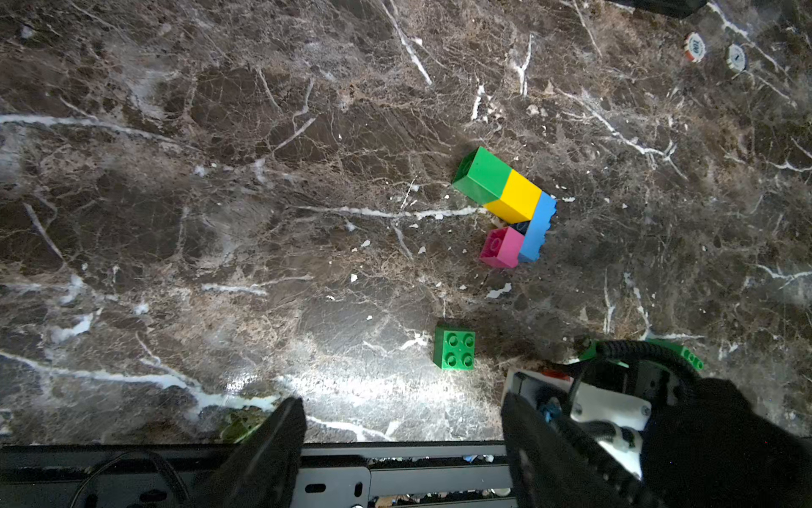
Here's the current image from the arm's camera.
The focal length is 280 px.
Input: Figure out whether the yellow brick at column 514, row 207 lies left or right of the hand.
Output: Relative to my fingers, the yellow brick at column 514, row 207 is on my right.
Input: L/R offset to the green brick at column 455, row 341 from the tips? No need to be exact.
Output: To line the gripper up with the green brick at column 455, row 341, it needs to move 5 centimeters to the right.
Input: How far off is the blue brick at column 545, row 208 from the hand's fingertips? No need to be exact.
Output: Measured at the fingertips, my distance to the blue brick at column 545, row 208 is 25 centimeters.
Input: How far must I push the gripper forward so the fingertips line up with the yellow brick at column 514, row 207? No need to be exact.
Output: The along-axis distance from the fingertips to the yellow brick at column 514, row 207 works out to 19 centimeters.
Input: Estimate how much forward motion is left before the fingertips draw level with the green brick at column 455, row 341. No need to be exact.
Output: In the pointing direction, the distance still to close between the jaws and the green brick at column 455, row 341 is 13 centimeters.
